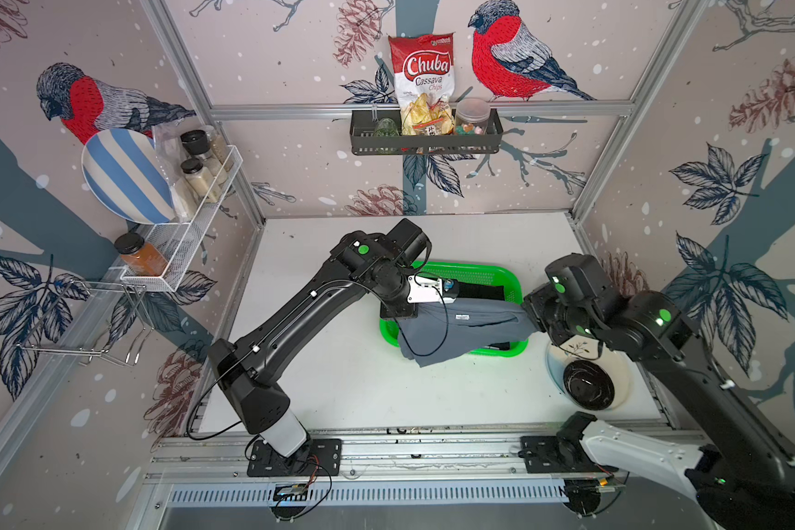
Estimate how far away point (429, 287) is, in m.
0.599
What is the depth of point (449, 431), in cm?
80.3
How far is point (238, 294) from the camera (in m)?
1.082
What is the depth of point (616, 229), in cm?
109.2
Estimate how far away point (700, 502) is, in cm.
44.1
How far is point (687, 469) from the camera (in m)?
0.471
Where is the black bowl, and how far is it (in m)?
(587, 383), 0.828 m
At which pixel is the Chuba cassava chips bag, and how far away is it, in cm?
(423, 65), 79.8 cm
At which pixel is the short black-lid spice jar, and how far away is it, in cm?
(198, 175), 76.7 cm
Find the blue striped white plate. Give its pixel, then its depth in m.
(125, 171), 0.679 m
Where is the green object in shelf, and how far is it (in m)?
(385, 129), 0.955 m
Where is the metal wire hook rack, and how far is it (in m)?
(91, 319), 0.573 m
